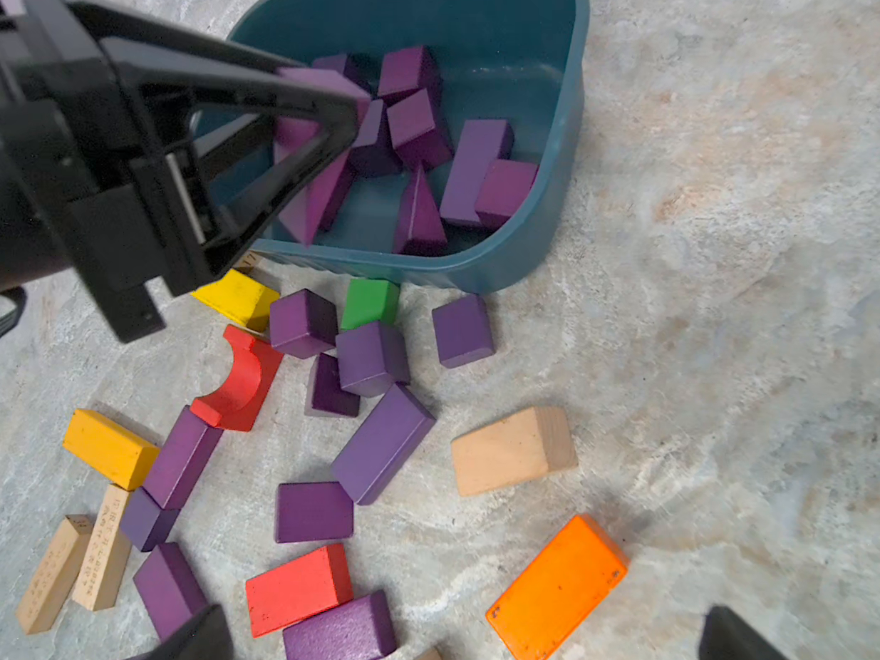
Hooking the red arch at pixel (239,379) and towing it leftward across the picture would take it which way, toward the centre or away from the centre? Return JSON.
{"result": "away from the centre"}

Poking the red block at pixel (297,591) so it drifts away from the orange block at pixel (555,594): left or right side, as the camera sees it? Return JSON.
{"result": "right"}

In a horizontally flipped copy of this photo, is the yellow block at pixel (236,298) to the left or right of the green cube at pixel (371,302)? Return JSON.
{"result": "right"}

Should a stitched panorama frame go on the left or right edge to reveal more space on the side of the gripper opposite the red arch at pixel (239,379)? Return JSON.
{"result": "right"}

